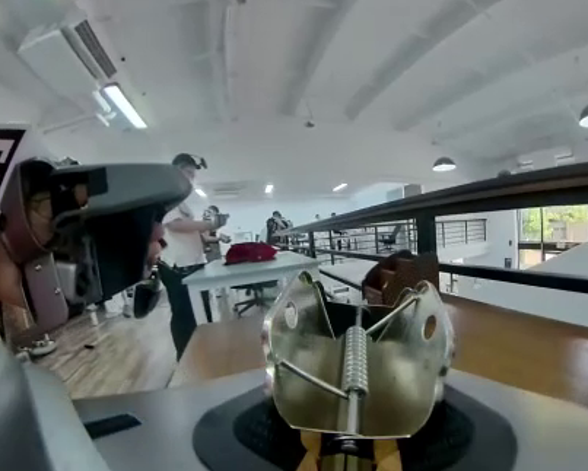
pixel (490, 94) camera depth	2.67 m
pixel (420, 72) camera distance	2.87 m
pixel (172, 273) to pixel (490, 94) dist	5.42 m
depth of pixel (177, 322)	1.27 m
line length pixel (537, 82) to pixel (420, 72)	2.25 m
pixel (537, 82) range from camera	1.86 m
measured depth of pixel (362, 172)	4.63 m
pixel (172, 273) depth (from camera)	1.27 m
